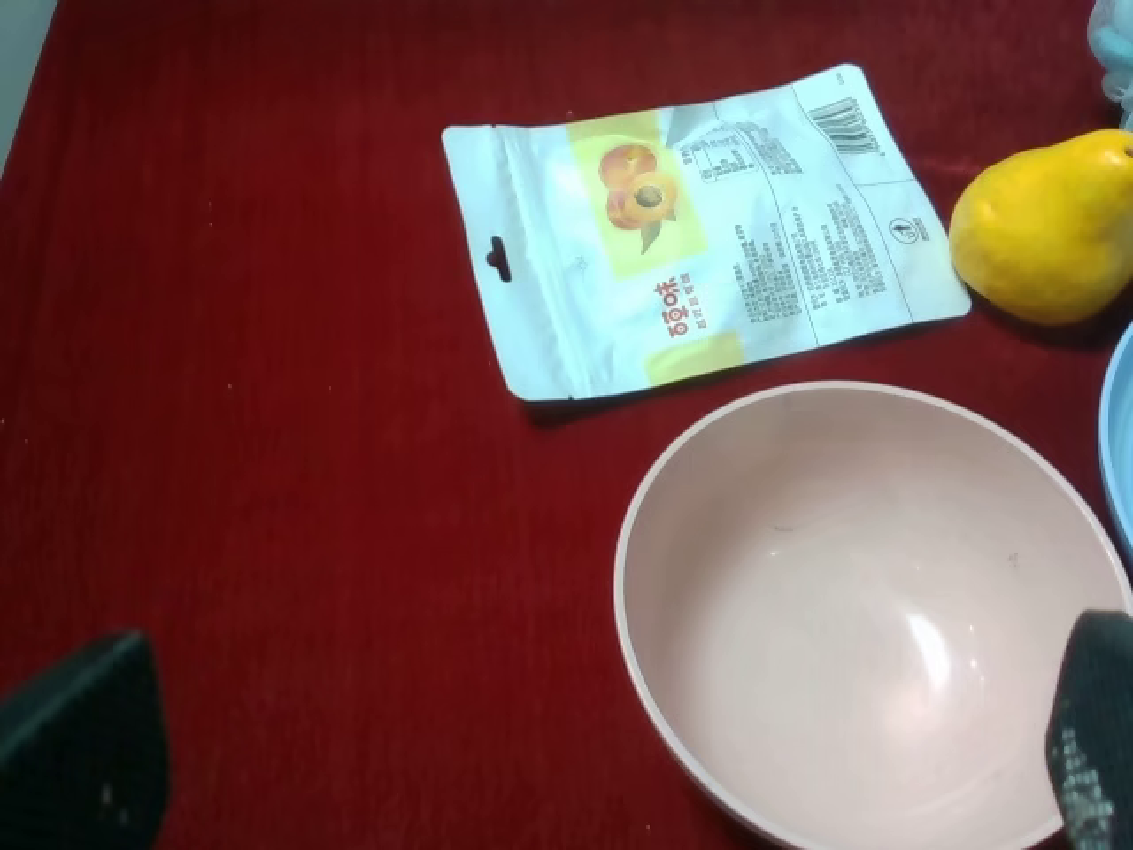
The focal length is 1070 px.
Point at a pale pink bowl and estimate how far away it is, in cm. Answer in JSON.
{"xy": [850, 604], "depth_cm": 37.4}
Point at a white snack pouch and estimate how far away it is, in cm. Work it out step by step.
Location: (709, 220)
Edges: (475, 276), (912, 173)
Span in the image = sqrt((912 - 475)^2 + (276 - 173)^2) = 449 px
Physical span: about 20.1 cm
Depth = focal length * physical span / span in the image = 1070 * 20.1 / 449 = 47.9 cm
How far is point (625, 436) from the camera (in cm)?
41.8
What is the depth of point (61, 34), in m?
0.533
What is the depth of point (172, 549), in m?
0.391
